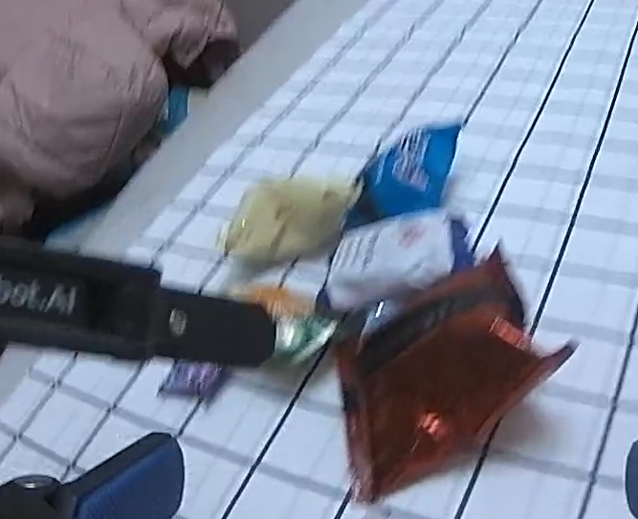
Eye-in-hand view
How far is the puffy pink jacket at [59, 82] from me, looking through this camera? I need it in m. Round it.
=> 0.97 m
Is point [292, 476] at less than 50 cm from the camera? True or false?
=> true
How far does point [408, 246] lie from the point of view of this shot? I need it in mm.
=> 335 mm
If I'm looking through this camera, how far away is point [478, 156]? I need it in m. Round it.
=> 0.44 m
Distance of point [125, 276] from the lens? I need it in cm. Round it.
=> 15 cm
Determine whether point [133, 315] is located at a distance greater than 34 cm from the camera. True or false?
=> false
